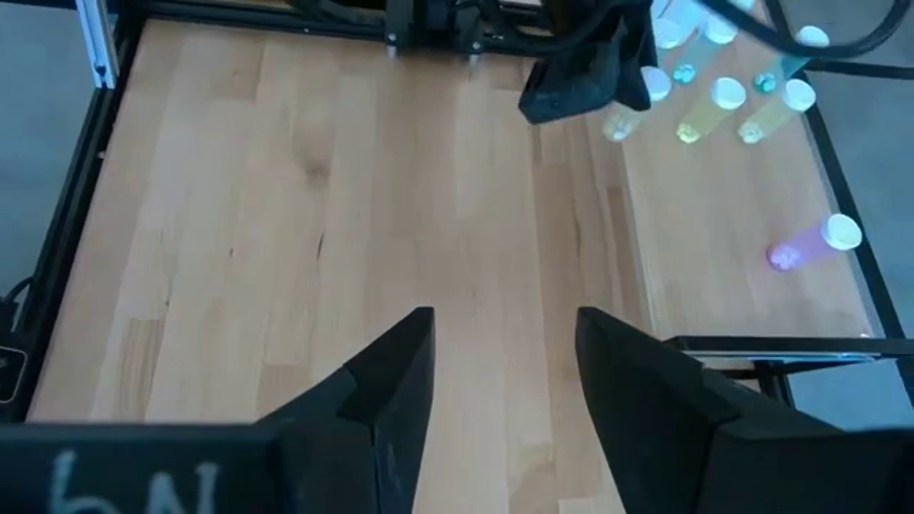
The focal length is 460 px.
Q: A scanner reads this picture one horizontal line at a time, beginning with the bottom line. Which of the yellow bottle at pixel 716,106 or the pink bottle at pixel 833,237 does it reach first?
A: the pink bottle
Q: Gust hitting the pink bottle at pixel 833,237 on its centre-facing side: would it move right or left in the photo?
A: right
Q: To slide the yellow bottle at pixel 716,106 toward the centre of the photo, which side of it should I push, left or right?
A: right
Q: Cropping slivers off the image's upper edge, which object is lost sooner, the pink bottle at pixel 833,237 or the yellow bottle at pixel 716,106?
A: the yellow bottle
